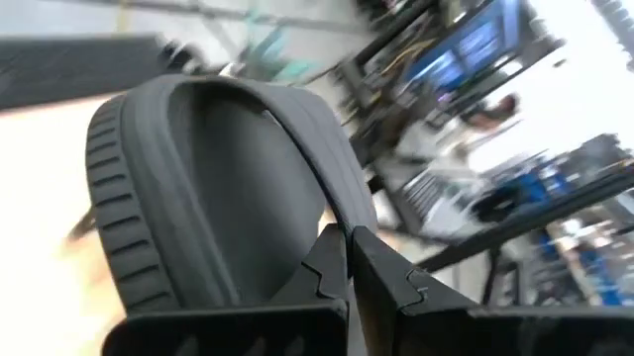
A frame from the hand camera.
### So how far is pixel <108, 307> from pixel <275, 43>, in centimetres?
Just about 60.3cm.

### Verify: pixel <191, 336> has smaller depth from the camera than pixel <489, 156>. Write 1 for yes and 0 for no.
1

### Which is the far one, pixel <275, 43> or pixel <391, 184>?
I'd go with pixel <391, 184>.

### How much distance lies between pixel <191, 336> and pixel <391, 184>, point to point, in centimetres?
Roughly 113.7cm in a straight line.

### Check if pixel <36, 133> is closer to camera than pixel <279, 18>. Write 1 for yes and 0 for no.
1

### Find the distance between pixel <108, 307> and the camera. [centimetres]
It's roughly 39.3cm from the lens.

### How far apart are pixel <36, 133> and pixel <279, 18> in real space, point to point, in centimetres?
About 258.7cm apart.

